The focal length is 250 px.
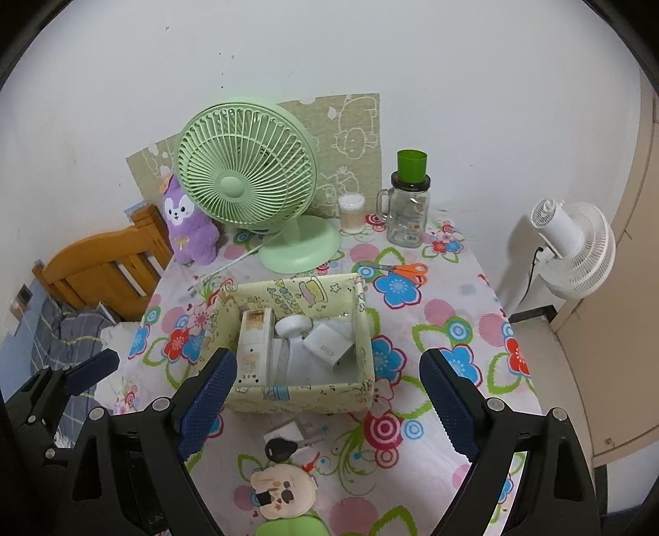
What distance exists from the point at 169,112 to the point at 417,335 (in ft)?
2.105

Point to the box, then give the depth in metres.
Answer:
(297, 392), 0.227 metres

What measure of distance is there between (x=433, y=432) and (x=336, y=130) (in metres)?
0.541

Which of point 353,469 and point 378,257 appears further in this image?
point 378,257

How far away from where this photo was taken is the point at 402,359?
1.099 ft

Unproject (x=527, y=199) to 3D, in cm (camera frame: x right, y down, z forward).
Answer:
(58.8, -24.4, 54.6)

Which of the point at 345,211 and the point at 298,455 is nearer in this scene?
the point at 298,455

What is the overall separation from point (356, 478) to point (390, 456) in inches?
1.94

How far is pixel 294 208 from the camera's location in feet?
1.187

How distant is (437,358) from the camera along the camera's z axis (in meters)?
0.099

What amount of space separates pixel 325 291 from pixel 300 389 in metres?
0.145

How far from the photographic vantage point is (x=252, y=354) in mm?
304

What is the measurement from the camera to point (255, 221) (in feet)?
1.195

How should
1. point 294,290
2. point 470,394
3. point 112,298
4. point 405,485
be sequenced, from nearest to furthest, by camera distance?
point 470,394 → point 405,485 → point 294,290 → point 112,298

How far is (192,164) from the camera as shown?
0.275 metres

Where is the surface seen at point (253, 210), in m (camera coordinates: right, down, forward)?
(-0.105, -0.101, 0.338)

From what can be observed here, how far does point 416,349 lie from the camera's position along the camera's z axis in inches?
13.52

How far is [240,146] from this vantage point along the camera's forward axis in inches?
10.13
